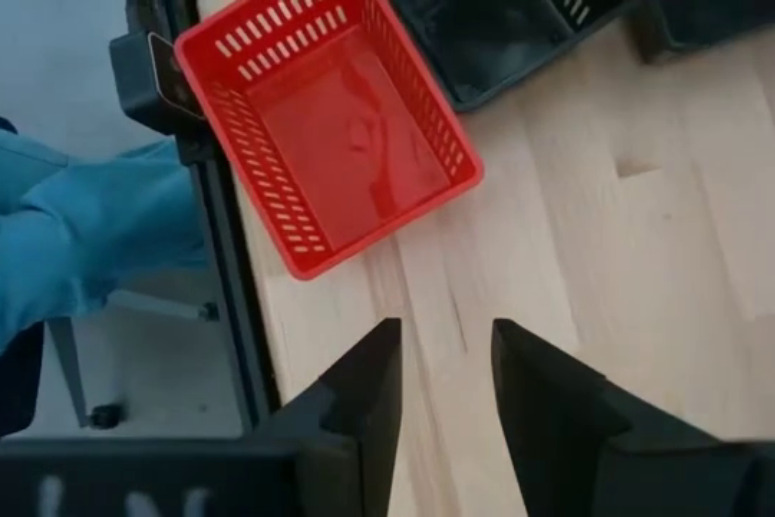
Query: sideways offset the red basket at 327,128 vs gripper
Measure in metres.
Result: 0.063 metres left
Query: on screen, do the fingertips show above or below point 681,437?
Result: Above
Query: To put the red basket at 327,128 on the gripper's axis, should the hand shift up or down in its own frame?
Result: Up
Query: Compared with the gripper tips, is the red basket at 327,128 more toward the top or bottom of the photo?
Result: Top
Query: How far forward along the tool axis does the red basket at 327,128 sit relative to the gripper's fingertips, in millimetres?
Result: Approximately 219 millimetres
